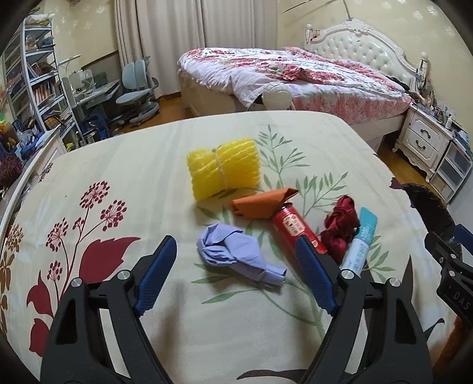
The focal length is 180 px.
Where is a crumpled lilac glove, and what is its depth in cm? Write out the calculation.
Position in the image: (233, 251)
Endpoints: (236, 272), (250, 235)
Span in pixels = √((250 − 236)² + (272 − 235)²) = 40 px
Real span ≈ 2.9 cm
Depth = focal length × real span / span in pixels = 180 × 2.9 / 40 = 13.1 cm
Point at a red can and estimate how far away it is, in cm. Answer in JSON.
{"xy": [295, 229], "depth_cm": 12.9}
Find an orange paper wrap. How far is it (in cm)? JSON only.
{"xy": [263, 202], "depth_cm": 14.6}
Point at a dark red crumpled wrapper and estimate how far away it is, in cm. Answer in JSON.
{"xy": [340, 227], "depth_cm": 12.7}
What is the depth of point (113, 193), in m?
0.196
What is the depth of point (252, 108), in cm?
55.3
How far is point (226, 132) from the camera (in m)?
0.274
